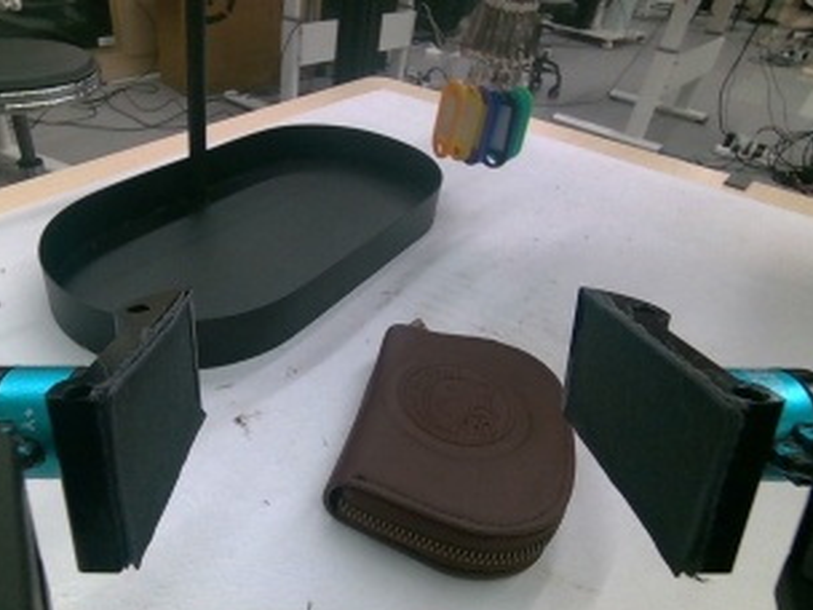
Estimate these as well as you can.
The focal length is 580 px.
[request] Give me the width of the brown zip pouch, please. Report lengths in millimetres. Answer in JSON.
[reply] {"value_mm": 83}
